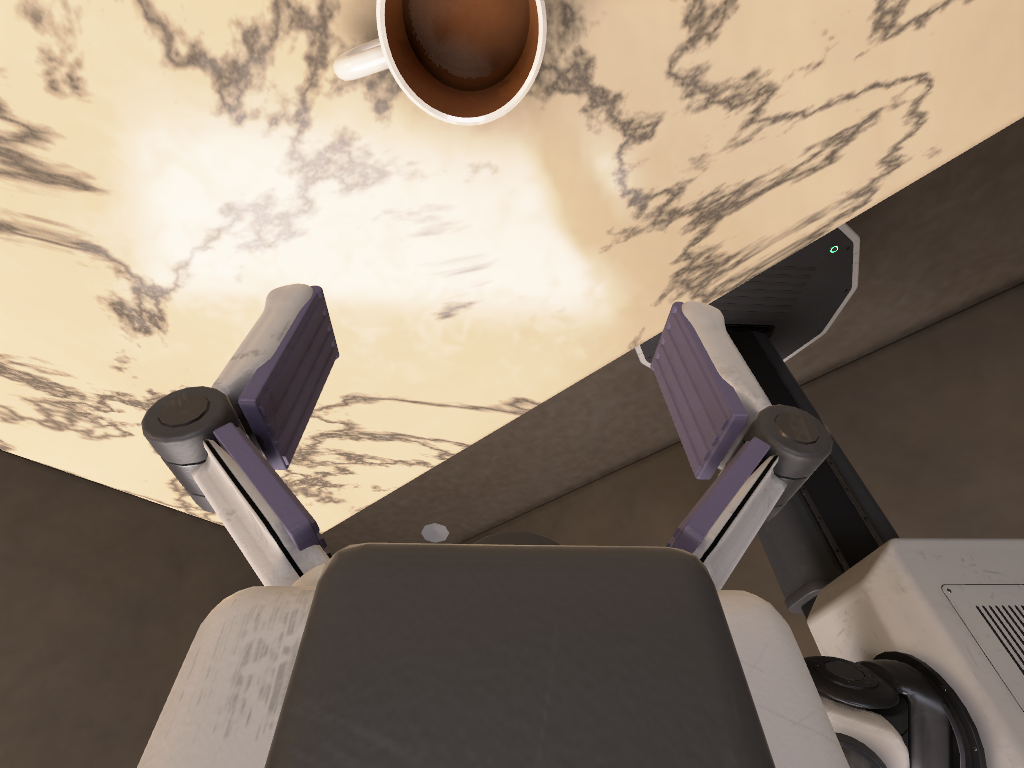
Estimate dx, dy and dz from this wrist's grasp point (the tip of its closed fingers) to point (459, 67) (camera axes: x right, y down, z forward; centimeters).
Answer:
(-2.9, -18.0, 15.0)

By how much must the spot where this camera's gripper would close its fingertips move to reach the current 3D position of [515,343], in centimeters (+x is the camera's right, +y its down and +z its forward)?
(0.7, -2.3, 31.9)

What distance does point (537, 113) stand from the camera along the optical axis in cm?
31.0

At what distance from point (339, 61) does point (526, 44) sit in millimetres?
110

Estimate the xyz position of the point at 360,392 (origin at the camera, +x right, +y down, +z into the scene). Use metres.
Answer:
(-0.165, 0.009, 0.498)

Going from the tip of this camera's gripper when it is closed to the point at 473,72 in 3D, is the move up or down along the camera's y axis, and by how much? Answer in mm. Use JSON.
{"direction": "up", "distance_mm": 179}

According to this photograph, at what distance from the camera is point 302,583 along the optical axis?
6.6cm

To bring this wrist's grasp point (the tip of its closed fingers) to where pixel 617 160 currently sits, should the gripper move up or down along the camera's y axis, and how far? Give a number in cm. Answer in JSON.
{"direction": "up", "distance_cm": 14.6}

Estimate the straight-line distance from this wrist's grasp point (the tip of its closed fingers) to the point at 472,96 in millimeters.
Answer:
225

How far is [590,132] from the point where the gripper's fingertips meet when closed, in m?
0.250

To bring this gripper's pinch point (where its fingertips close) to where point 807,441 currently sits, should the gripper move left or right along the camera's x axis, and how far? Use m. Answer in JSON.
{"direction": "right", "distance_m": 0.063}

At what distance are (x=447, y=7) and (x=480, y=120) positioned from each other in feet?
0.229

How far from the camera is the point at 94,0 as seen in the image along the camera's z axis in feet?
0.863

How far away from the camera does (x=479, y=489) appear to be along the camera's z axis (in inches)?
87.18

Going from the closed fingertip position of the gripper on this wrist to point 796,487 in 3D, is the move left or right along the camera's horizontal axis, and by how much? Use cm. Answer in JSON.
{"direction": "right", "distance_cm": 6.4}

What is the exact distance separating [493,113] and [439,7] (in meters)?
0.071

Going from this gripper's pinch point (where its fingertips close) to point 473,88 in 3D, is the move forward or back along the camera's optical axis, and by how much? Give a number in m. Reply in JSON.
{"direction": "forward", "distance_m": 0.159}

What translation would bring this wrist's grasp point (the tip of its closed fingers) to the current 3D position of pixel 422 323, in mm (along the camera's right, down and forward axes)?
(-81, -40, 298)

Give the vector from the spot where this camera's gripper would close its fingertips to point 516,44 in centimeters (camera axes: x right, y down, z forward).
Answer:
(0.6, -18.9, 14.3)

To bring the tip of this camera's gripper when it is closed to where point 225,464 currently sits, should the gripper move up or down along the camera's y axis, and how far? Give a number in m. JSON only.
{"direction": "down", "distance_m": 0.031}
